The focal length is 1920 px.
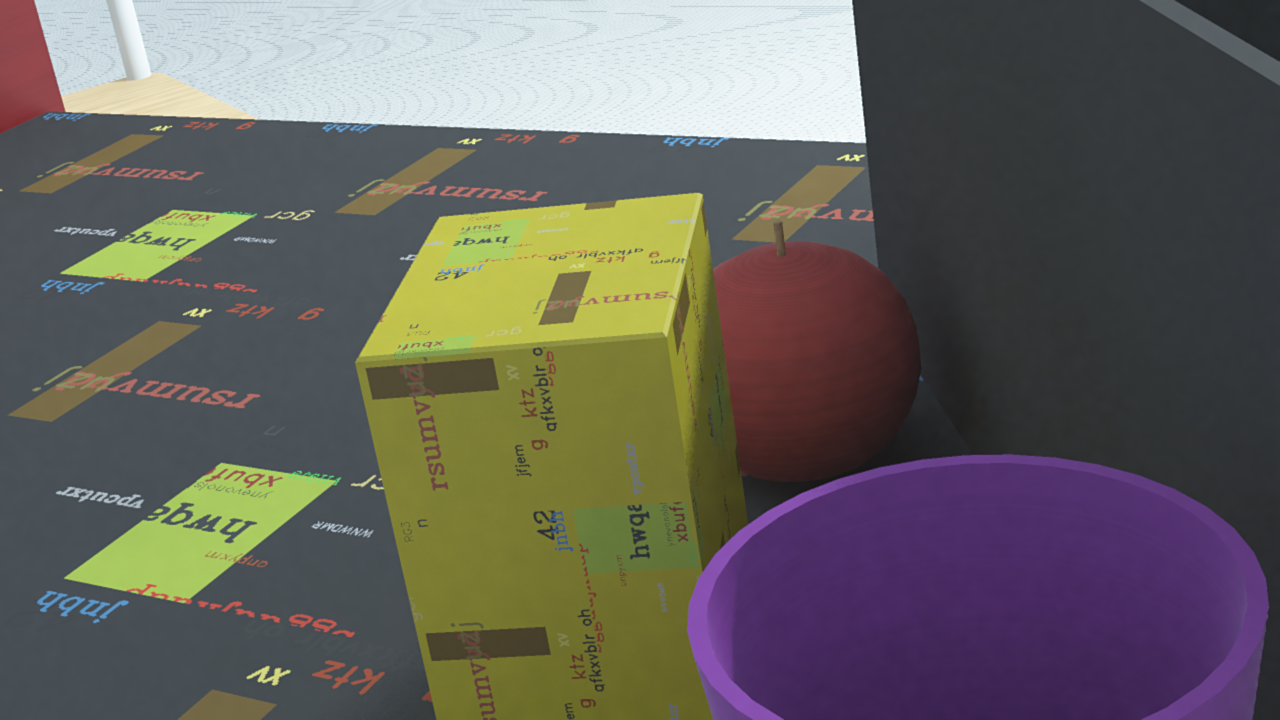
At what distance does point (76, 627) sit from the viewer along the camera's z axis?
0.54 m

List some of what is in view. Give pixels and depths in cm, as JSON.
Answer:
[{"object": "box", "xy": [557, 456], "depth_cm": 38.2}]

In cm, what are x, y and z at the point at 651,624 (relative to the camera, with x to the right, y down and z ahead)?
(0.2, 5.5, 39.7)

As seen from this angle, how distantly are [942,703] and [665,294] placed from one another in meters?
0.10

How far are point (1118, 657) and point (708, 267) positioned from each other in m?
0.14

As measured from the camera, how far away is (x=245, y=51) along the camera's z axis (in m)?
4.15

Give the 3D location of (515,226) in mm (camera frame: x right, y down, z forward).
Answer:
(-28, -30, 433)

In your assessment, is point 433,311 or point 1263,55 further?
point 433,311

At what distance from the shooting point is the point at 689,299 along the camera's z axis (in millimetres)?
402

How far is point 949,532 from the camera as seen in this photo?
338mm

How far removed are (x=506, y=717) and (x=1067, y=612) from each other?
0.435ft

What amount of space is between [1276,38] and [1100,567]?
0.35m

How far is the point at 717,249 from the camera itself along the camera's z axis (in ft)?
2.41

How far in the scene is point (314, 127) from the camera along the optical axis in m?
0.96

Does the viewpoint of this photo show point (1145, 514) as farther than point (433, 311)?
No

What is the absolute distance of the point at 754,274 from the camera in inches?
21.10

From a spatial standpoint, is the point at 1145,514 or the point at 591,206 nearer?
the point at 1145,514

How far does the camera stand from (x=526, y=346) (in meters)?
0.37
